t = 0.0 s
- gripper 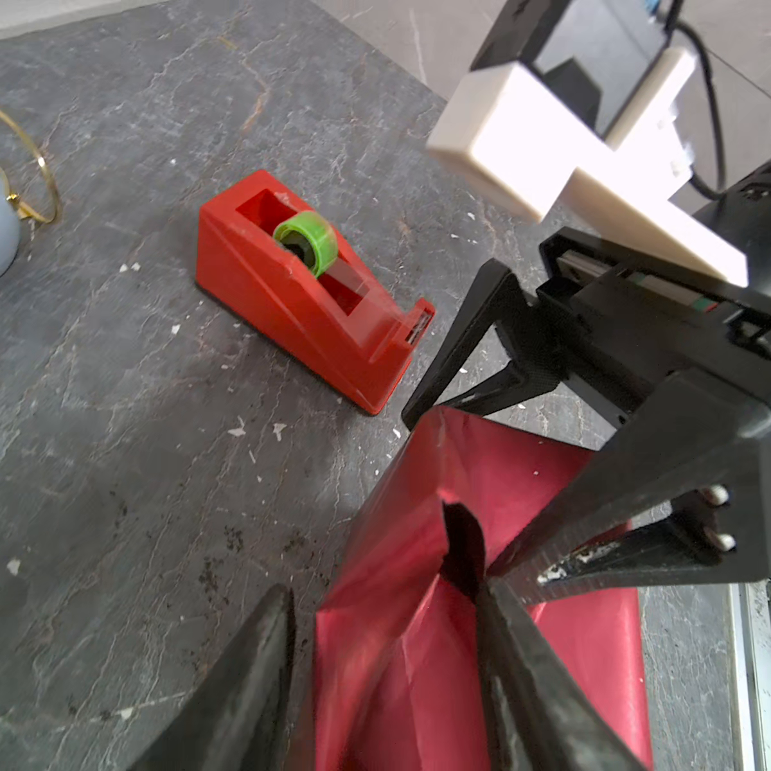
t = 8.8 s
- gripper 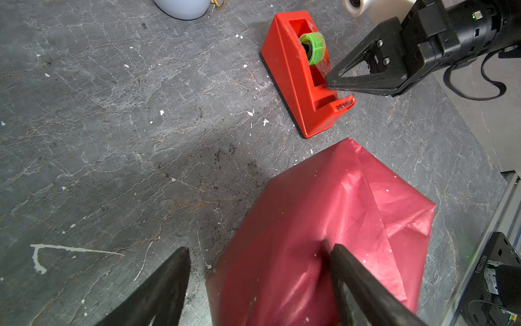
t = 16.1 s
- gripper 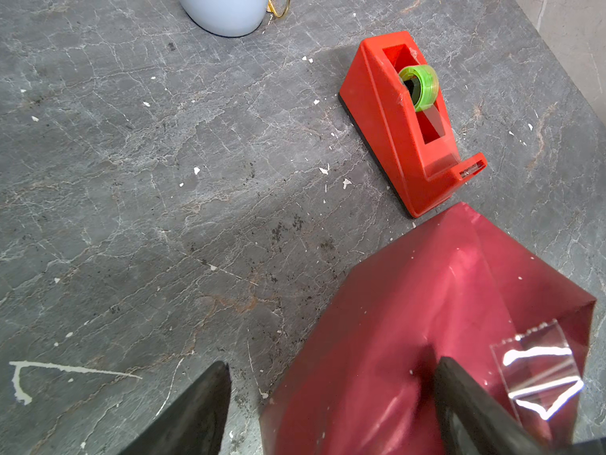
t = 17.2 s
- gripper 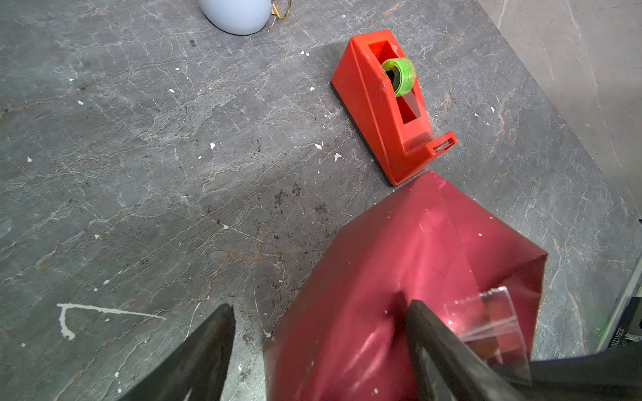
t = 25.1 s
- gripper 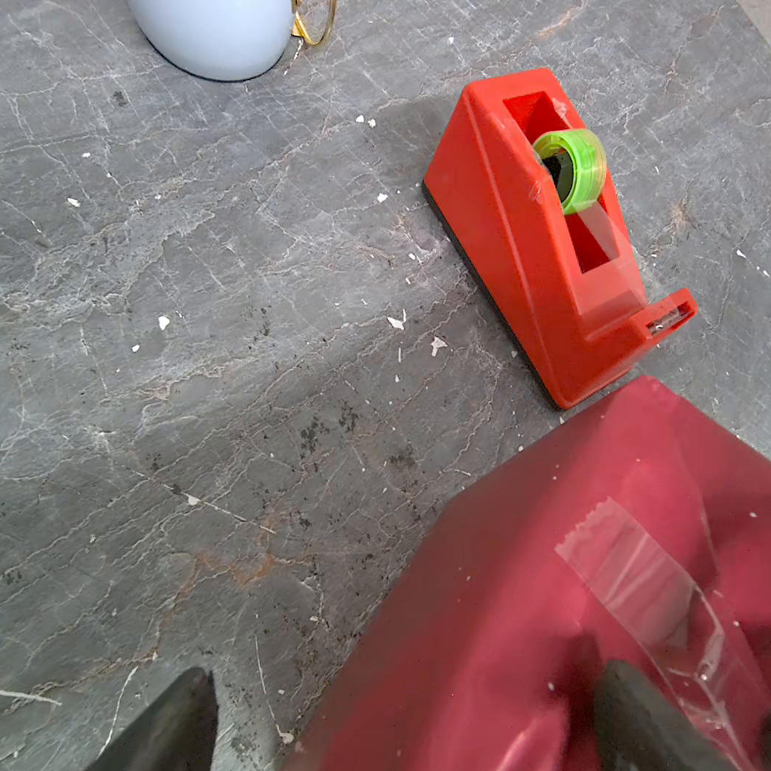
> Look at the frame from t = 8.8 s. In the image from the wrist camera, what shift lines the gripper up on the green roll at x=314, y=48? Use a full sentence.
You point straight at the green roll at x=314, y=48 after moving 0.072 m right and 0.097 m up.
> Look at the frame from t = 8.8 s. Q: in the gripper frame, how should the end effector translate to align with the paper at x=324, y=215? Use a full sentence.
To line the gripper up with the paper at x=324, y=215, it should move 0.035 m right and 0.017 m up.
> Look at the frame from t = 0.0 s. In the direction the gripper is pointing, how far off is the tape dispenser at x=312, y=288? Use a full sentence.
The along-axis distance from the fingertips to the tape dispenser at x=312, y=288 works out to 0.185 m.
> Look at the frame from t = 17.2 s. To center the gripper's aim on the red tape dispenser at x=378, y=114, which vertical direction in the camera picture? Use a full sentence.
As shown by the wrist cam, the gripper reaches the red tape dispenser at x=378, y=114 in aim by moving up.
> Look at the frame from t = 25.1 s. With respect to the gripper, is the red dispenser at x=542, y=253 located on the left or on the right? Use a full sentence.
To line up with the red dispenser at x=542, y=253, the gripper must shift right.
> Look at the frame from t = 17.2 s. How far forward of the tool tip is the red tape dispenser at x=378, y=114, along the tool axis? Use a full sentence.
The red tape dispenser at x=378, y=114 lies ahead of the gripper tips, along the gripper axis, by 0.193 m.
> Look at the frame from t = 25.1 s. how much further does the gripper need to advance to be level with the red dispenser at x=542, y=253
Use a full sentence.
Projected onto the approach axis, the distance from the fingertips to the red dispenser at x=542, y=253 comes to 0.187 m.
